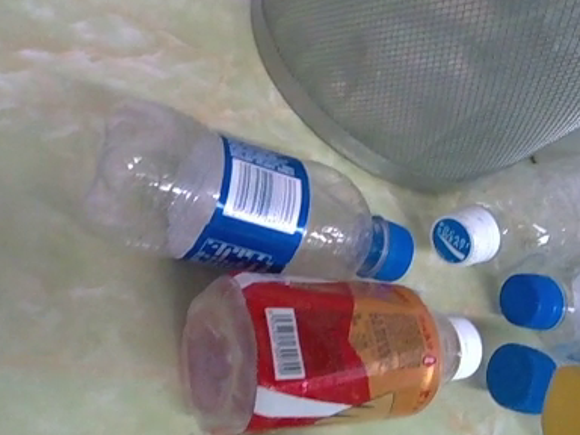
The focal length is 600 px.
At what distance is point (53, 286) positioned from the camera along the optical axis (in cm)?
23.8

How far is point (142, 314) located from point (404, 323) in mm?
108

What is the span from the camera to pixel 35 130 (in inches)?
10.36

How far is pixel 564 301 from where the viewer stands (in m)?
0.339

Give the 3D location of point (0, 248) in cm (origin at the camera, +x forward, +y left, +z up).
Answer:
(23.3, 11.7, -1.3)

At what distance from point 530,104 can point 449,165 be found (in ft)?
0.208

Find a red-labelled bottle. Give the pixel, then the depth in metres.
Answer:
(323, 355), 0.220 metres

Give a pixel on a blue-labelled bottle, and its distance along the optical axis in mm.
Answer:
(242, 207), 235 mm

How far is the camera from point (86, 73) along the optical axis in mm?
292

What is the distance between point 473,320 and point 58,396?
0.760 feet

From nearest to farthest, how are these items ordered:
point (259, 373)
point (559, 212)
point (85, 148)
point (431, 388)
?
1. point (259, 373)
2. point (431, 388)
3. point (85, 148)
4. point (559, 212)

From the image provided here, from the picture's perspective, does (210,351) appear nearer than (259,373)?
No

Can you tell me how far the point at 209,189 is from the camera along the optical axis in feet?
0.755

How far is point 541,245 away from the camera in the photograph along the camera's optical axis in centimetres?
33.5

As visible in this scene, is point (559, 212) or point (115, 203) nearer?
point (115, 203)

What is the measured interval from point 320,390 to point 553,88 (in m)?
0.184

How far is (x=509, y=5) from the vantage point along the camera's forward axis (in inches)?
9.95

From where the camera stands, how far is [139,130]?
0.226 metres

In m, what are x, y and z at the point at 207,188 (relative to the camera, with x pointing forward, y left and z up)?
(0.230, 0.032, 0.012)
